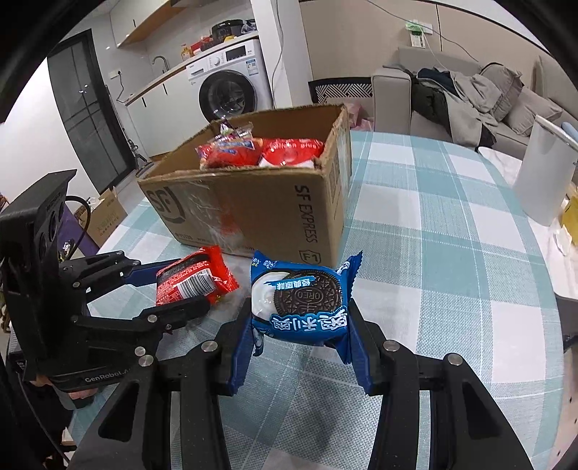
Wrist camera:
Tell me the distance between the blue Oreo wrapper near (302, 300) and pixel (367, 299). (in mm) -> Straight line: 95 millimetres.
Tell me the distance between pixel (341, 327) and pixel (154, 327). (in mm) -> Straight line: 105 millimetres.
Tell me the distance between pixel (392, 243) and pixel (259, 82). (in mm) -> Straight line: 1536 millimetres.
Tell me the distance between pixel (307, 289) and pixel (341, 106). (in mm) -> Straight line: 215 millimetres.
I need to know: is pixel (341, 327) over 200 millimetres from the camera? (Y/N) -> N
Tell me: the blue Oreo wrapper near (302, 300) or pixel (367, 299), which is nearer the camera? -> Looks like the blue Oreo wrapper near (302, 300).
